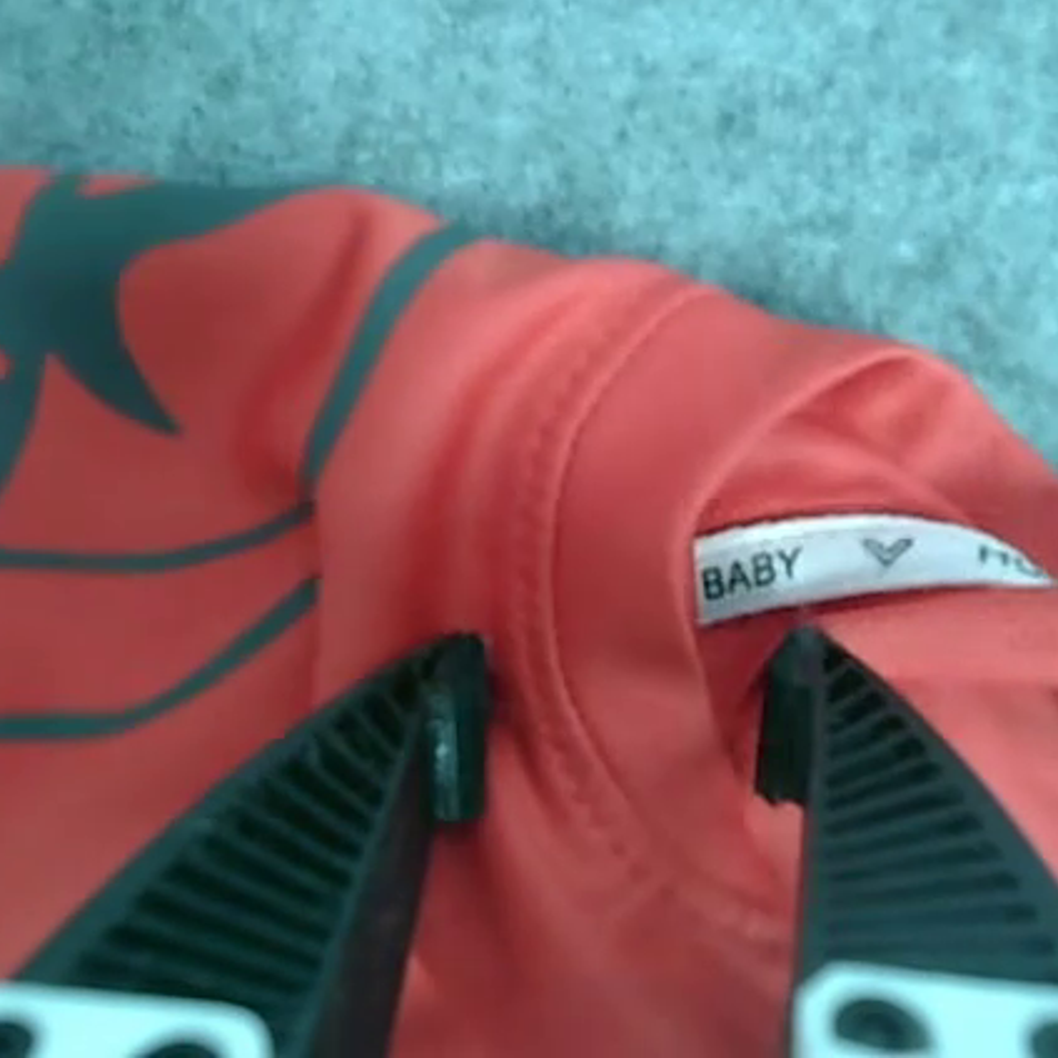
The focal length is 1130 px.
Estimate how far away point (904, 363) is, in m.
0.124
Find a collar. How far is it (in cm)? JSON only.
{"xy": [804, 460], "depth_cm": 12.5}
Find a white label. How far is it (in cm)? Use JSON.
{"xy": [904, 560], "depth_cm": 12.3}
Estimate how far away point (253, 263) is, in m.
0.130
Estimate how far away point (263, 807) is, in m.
0.094
